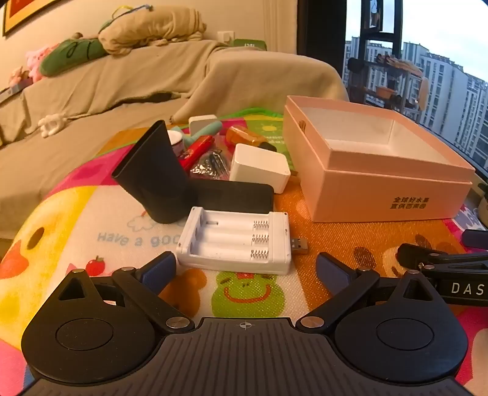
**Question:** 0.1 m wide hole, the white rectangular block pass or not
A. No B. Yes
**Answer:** B

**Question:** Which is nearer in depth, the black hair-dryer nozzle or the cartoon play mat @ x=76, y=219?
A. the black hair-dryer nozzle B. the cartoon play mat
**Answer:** A

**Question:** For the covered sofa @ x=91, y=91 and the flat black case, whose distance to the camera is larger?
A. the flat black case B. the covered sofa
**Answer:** B

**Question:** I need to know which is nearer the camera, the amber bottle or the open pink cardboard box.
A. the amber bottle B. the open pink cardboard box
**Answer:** B

